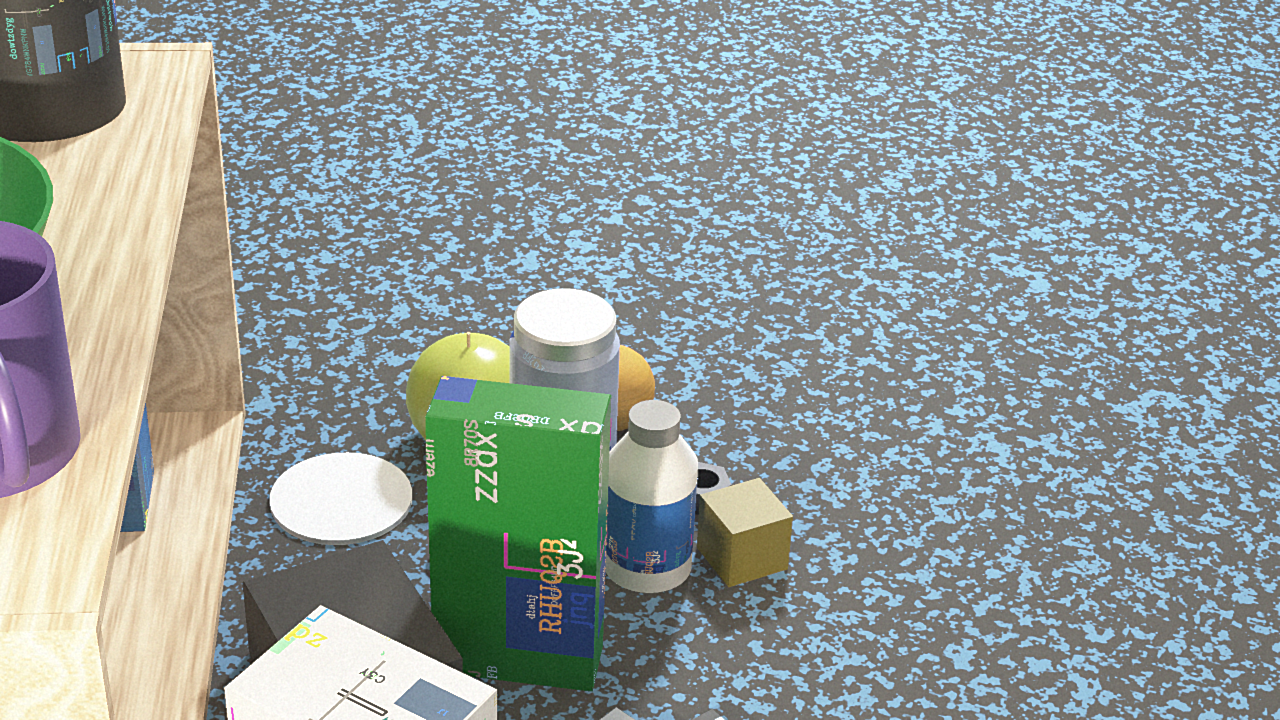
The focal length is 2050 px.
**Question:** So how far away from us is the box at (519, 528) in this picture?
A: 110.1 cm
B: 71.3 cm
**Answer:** A

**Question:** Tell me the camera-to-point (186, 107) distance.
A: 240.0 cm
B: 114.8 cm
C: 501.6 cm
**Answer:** B

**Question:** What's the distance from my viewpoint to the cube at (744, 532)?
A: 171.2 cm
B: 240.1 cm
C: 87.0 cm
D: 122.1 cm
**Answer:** D

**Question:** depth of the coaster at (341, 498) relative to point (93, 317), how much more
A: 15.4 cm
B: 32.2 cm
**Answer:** B

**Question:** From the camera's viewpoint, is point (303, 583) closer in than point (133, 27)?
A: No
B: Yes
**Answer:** B

